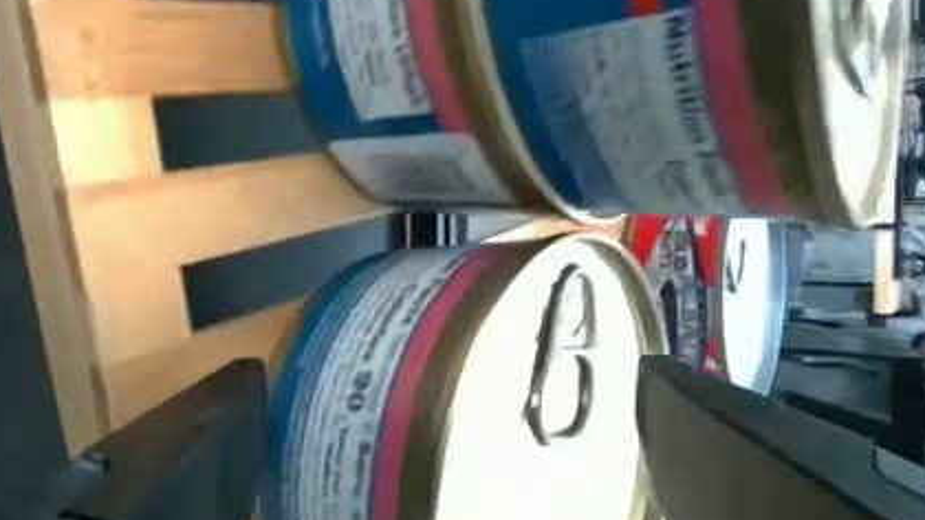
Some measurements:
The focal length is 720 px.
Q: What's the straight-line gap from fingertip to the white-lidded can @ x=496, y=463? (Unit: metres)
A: 0.014
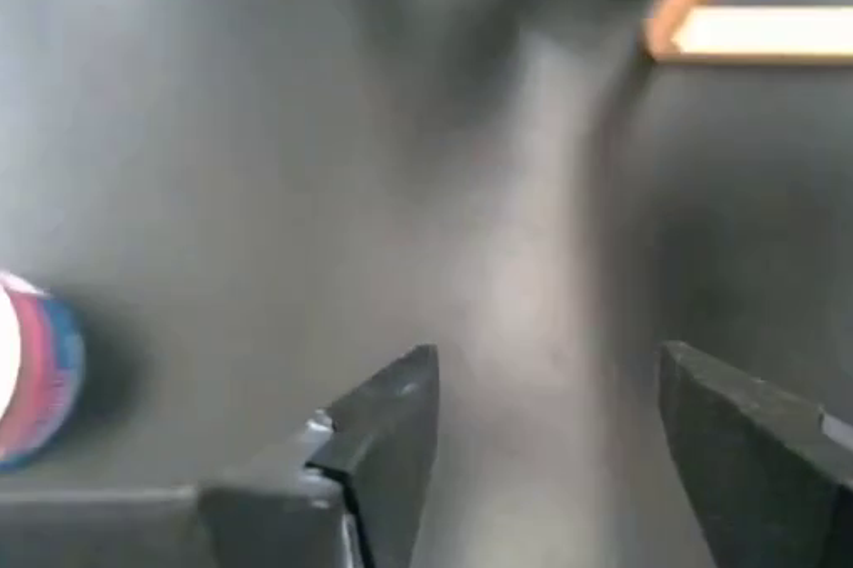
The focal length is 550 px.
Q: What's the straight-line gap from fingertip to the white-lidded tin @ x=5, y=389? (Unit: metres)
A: 0.174
